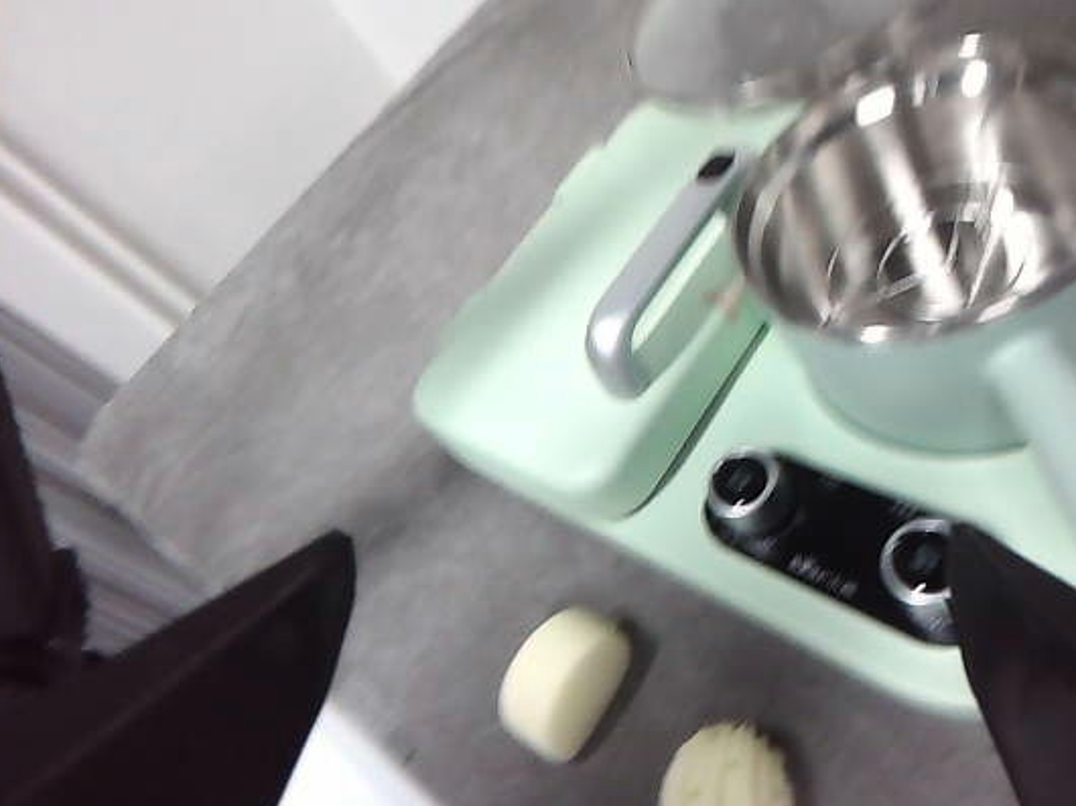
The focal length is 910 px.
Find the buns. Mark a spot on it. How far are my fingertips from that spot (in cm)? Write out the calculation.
Where the fingertips would meet: at (656, 558), depth ≈ 12.3 cm
Buns: at (565, 679), depth ≈ 41.0 cm
Forward = object depth − fingertip depth = 41.0 − 12.3 = 28.7 cm
Right of the fingertips ≈ -3.9 cm
Down from the fingertips ≈ 12.3 cm
Total distance = √(forward² + right² + down²) = √(28.7² + (-3.9)² + 12.3²) = 31.5 cm
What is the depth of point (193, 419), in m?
0.749
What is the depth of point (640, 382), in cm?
42.0
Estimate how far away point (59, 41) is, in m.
1.289
